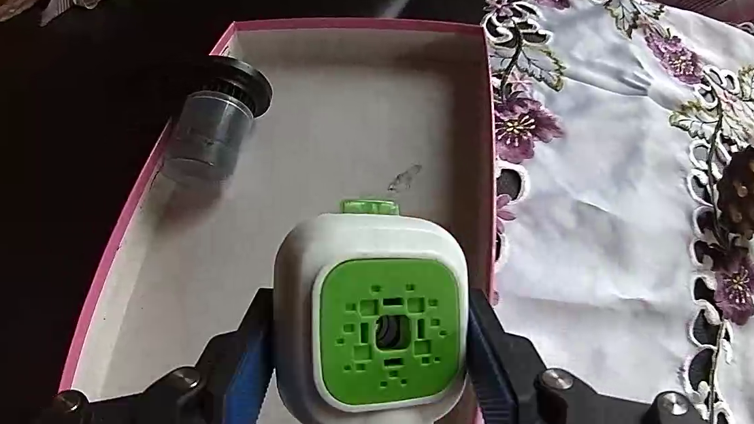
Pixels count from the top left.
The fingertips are 7.5 centimeters off the table.
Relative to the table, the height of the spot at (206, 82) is 5.5 centimeters.
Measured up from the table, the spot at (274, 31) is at 3.0 centimeters.
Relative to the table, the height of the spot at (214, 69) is 5.8 centimeters.
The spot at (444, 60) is 1.5 centimeters above the table.
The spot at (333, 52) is 1.6 centimeters above the table.
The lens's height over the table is 20.3 centimeters.
